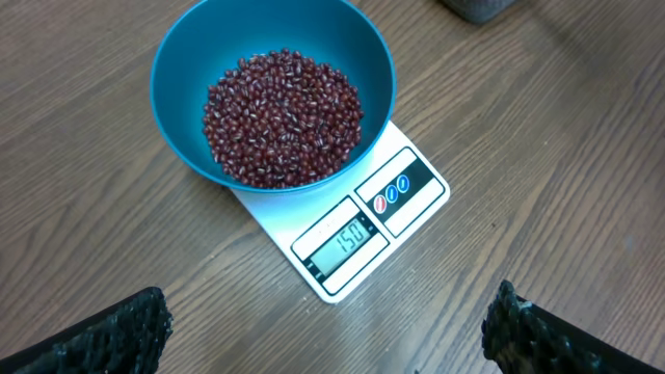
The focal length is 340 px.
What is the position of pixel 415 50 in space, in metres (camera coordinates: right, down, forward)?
(0.088, -0.151, 0.369)

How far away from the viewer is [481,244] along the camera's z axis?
0.31 metres

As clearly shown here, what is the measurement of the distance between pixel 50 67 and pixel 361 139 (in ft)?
1.07

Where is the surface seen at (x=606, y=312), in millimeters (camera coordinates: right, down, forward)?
(244, 111, 299)

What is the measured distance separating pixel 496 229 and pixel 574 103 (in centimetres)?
17.6

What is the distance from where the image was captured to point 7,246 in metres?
0.28

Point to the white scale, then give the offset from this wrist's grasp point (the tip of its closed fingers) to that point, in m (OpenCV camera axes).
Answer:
(417, 182), offset (0.076, -0.039, 0.210)

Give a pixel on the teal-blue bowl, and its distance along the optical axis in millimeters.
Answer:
(178, 62), 249 millimeters

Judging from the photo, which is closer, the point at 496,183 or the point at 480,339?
the point at 480,339

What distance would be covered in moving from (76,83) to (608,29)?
591 mm

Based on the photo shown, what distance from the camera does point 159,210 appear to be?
11.89 inches

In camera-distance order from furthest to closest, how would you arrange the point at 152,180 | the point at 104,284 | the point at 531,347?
the point at 152,180 → the point at 104,284 → the point at 531,347

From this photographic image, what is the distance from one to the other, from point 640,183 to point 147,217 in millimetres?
481

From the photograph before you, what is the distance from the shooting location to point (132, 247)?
29.1cm

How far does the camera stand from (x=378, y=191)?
29.9cm

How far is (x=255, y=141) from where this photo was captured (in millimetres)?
266

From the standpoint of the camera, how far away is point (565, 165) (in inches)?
13.36

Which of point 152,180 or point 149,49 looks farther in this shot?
point 149,49

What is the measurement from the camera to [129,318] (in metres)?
0.08
